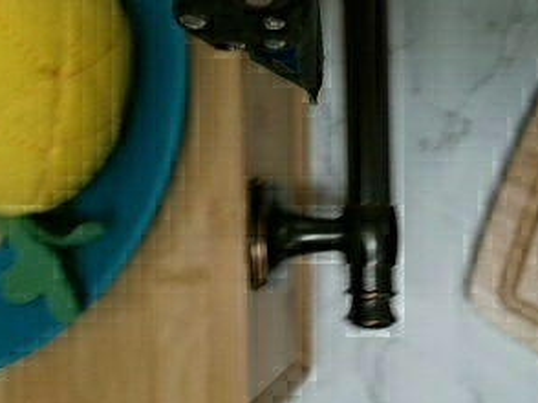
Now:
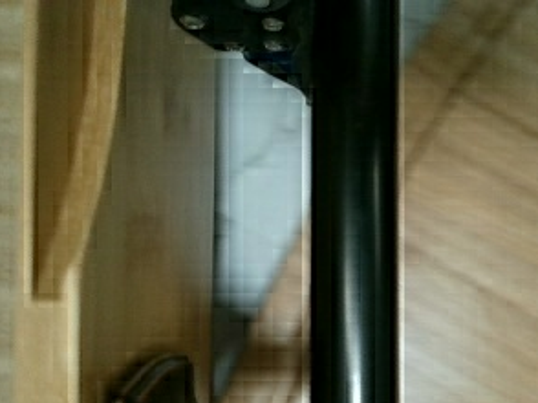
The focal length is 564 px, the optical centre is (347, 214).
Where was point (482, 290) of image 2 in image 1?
out of view
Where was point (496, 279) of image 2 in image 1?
out of view
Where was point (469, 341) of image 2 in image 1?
out of view
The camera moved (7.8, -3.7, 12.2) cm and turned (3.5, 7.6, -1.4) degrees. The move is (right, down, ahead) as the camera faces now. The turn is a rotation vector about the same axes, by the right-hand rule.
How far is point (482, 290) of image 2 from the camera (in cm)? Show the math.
In image 1: out of view, so can't triangulate
Depth by eye ≈ 20.3 cm
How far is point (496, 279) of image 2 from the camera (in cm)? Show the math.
In image 1: out of view, so can't triangulate
Depth by eye ≈ 20.3 cm
